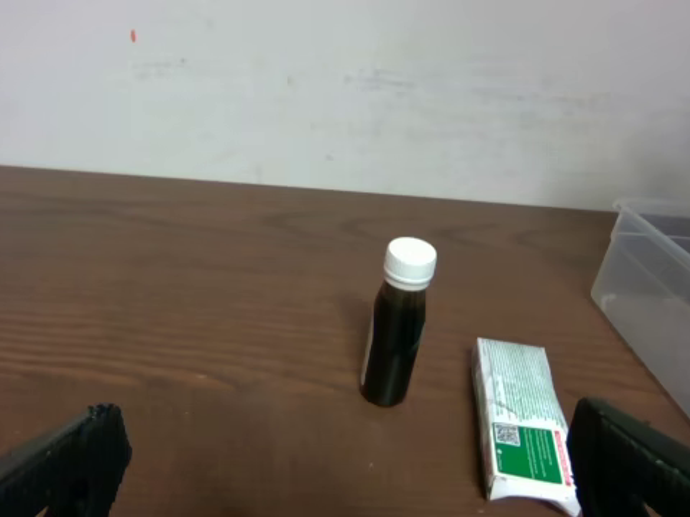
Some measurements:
Prompt: which of the spot at (332, 460) and the spot at (108, 427) does the camera see from farther away
Response: The spot at (332, 460)

Prompt: which of the spot at (673, 455) and the spot at (430, 412) does the camera see from farther away
Response: The spot at (430, 412)

Prompt: which of the spot at (108, 391) and the spot at (145, 331) does the camera see from farther away
Response: The spot at (145, 331)

Prompt: How far away from the viewer does the spot at (29, 420) sit? In cm, please.
Response: 27.6 cm

Prompt: how far is it the spot at (673, 455) to the spot at (108, 391)
In cm, please.
Response: 31.5 cm

Prompt: How much is the distance from the spot at (332, 460) to the spot at (108, 427)? In cm, please.
Response: 21.0 cm

Prompt: how far is it the spot at (430, 412) to the spot at (29, 420)
In cm, please.
Response: 25.1 cm

